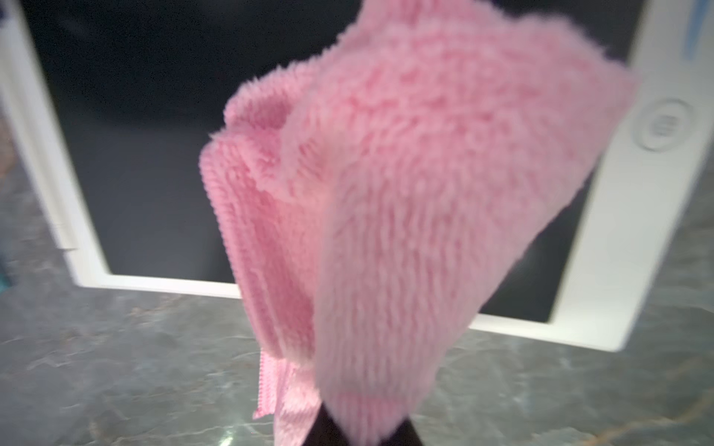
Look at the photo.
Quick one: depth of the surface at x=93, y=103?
10.1 cm
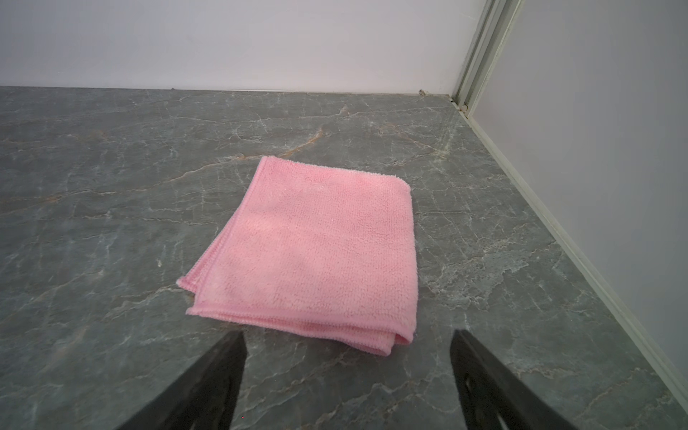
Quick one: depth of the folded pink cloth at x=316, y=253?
19.4 cm
